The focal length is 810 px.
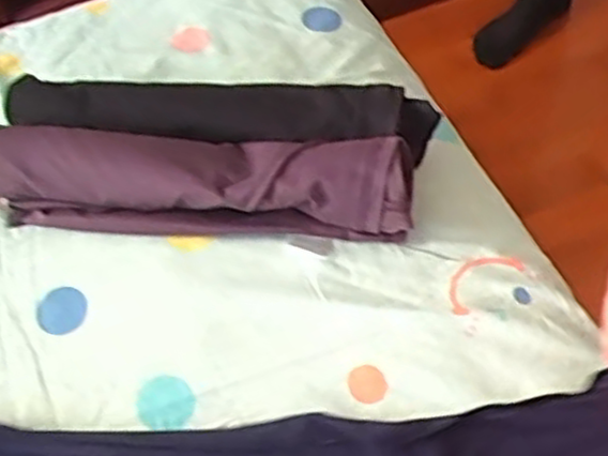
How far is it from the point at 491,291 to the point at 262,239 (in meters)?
0.194

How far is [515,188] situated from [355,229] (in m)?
0.813

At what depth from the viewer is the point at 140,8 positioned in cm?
94.6

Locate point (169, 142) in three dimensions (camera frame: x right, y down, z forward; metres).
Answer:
(-0.118, -0.074, 0.710)

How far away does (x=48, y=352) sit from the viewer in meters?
0.655

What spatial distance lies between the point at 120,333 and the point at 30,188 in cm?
16.6

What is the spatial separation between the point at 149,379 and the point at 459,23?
125.4cm

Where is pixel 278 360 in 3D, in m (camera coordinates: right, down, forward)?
(-0.020, 0.103, 0.631)

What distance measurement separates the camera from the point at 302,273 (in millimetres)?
671

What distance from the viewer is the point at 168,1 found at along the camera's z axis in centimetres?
94.1

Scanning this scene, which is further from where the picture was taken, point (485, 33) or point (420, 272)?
point (485, 33)

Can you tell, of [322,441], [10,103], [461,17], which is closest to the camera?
[322,441]

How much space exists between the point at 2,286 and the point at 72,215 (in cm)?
8.3

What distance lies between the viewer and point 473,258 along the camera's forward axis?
26.88 inches

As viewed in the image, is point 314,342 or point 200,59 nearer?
point 314,342

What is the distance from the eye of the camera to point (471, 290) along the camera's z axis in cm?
65.6

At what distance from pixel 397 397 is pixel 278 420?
8.9cm

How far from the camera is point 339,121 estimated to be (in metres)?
0.702

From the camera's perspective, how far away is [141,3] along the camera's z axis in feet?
3.121

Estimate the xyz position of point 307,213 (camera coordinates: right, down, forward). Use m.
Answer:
(0.003, -0.012, 0.671)

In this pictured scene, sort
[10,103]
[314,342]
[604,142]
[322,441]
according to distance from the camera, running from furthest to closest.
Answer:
[604,142]
[10,103]
[314,342]
[322,441]

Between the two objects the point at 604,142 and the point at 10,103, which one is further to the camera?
the point at 604,142

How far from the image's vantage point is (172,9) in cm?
92.9
